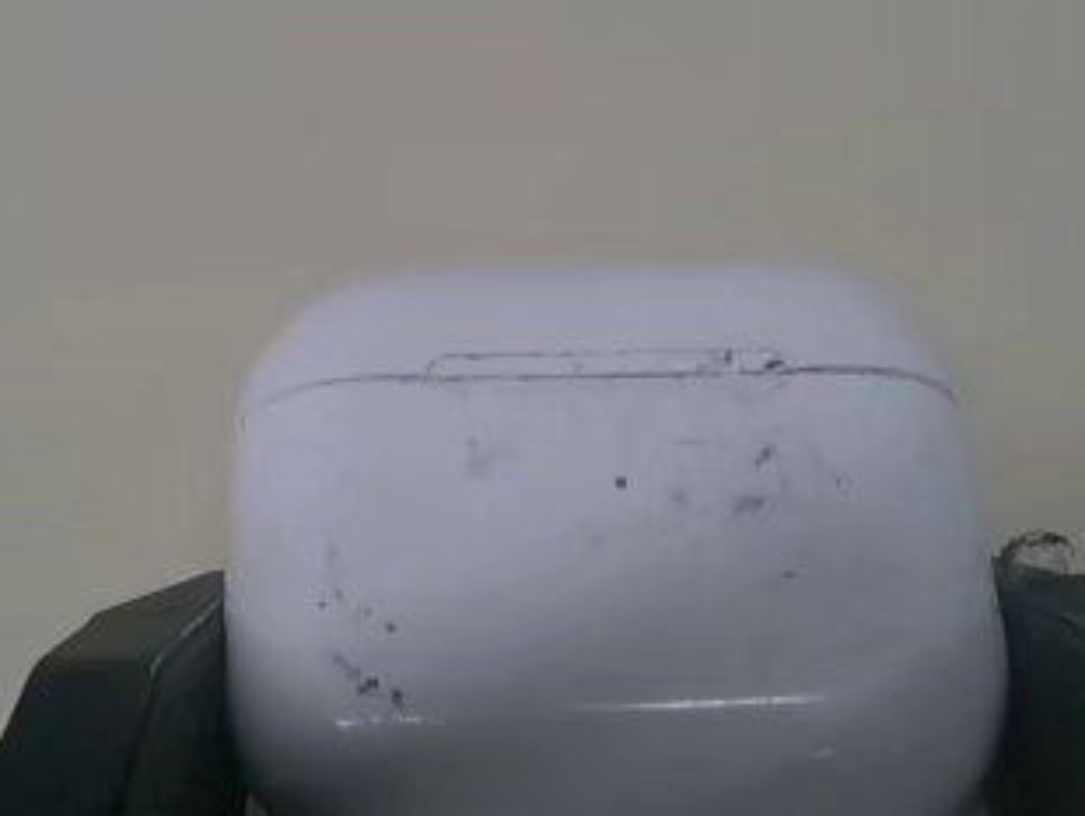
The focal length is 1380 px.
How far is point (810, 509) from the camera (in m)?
0.083
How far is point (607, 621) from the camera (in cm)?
8.0
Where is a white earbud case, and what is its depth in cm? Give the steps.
Position in the image: (614, 579)
Opposite edges: (229, 577), (992, 577)
Apparent size = 992 - 229 = 763 px
True size ≈ 4.7 cm
Distance = focal length · true size / apparent size = 1380 · 4.7 / 763 = 8.5 cm
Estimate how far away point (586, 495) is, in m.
0.083
